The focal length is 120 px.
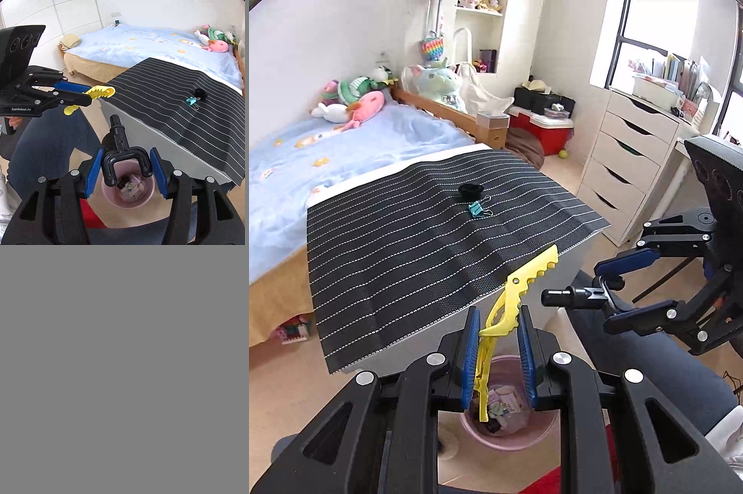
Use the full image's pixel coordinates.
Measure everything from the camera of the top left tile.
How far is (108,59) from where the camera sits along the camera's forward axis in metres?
0.715

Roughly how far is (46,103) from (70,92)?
3.4 centimetres

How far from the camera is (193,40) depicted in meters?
0.829

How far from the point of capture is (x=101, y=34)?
1180 mm

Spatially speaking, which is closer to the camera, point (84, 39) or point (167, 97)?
point (167, 97)

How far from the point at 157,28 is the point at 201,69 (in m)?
1.427

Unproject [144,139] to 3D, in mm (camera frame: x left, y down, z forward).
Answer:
(-53, 40, 271)

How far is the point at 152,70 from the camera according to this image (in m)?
0.348

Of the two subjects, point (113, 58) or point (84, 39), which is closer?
point (113, 58)

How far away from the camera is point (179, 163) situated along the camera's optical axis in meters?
0.222

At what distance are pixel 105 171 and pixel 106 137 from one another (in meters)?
0.628

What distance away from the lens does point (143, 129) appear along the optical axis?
0.240 metres

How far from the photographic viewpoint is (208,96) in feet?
0.792

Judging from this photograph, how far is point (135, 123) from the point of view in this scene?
0.252 metres

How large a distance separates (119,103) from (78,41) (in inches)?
56.09

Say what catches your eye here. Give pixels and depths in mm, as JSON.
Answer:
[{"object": "black forked fitting", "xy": [125, 152], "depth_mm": 114}, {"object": "pink bin", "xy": [128, 190], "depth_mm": 521}]

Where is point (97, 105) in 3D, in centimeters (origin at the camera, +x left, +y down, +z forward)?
(22.8, -15.5, 102.0)

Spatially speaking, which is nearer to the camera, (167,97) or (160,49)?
(167,97)
